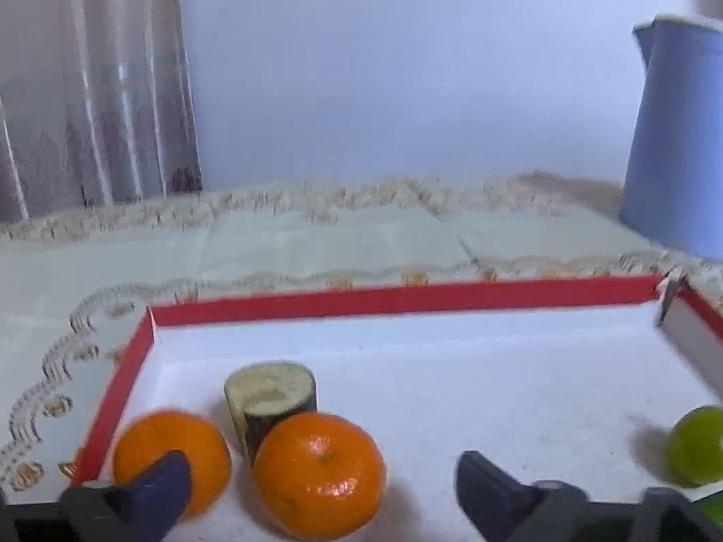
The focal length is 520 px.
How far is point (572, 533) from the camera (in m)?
0.079
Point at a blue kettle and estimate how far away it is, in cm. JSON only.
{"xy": [694, 187], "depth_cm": 37.9}
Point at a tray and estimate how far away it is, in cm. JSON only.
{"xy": [567, 380], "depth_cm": 24.9}
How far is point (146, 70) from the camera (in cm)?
105.7
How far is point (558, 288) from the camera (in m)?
0.275
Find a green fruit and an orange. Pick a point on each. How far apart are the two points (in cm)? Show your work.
Green fruit: at (706, 442), depth ≈ 17.0 cm
Orange: at (318, 467), depth ≈ 16.4 cm
Offset across the image ≈ 16.2 cm
Depth offset = 17.0 − 16.4 = 0.6 cm
Total distance = √(offset across the image² + depth offset²) = √(16.2² + 0.6²) = 16.2 cm
